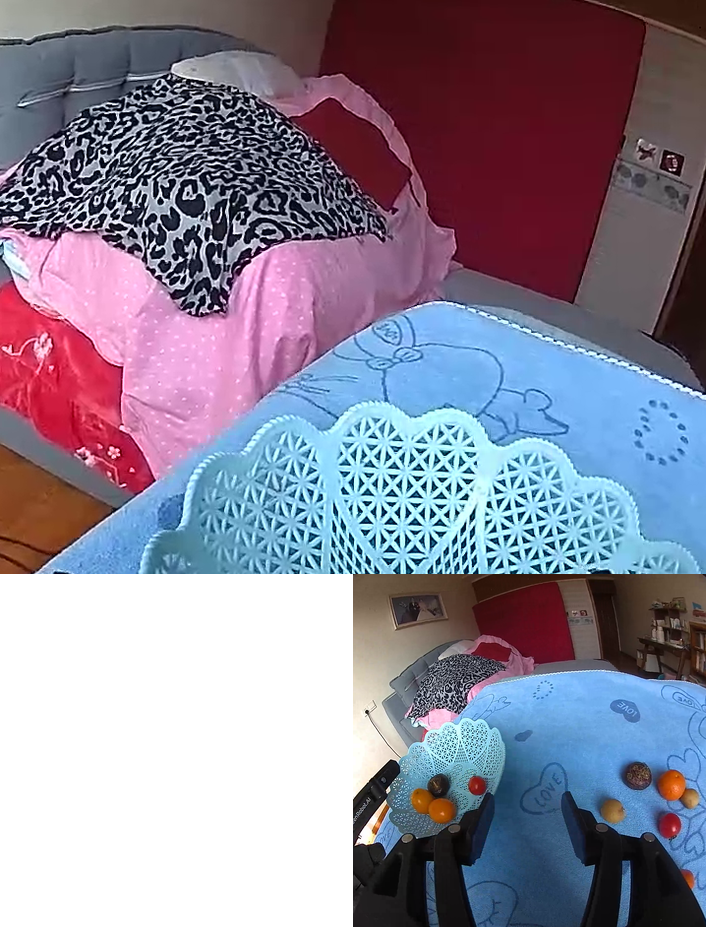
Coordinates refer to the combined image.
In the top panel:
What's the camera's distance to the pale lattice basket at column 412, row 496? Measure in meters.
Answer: ~0.247 m.
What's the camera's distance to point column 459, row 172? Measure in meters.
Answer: ~3.429 m.
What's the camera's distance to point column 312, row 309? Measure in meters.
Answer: ~1.083 m.
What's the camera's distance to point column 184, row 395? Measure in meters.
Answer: ~1.049 m.
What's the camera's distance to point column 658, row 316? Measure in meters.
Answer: ~3.451 m.
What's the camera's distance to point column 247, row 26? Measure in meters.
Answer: ~2.710 m.
